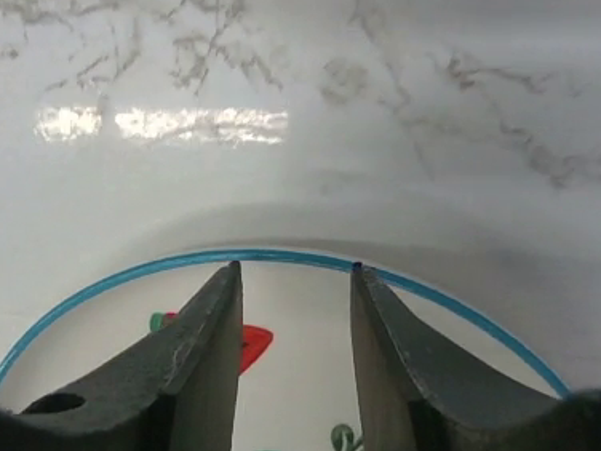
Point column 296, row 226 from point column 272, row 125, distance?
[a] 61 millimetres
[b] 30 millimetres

b

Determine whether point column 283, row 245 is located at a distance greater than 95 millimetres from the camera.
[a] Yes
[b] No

a

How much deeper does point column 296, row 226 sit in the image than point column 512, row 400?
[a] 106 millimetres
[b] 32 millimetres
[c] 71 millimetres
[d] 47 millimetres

a

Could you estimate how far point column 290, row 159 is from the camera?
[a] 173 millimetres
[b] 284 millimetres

a

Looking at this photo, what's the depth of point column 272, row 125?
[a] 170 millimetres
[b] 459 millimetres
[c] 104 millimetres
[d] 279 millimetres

a

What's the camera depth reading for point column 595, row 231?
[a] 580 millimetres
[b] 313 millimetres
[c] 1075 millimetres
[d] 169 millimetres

d

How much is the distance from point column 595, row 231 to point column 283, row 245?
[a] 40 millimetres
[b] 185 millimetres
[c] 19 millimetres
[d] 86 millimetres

d

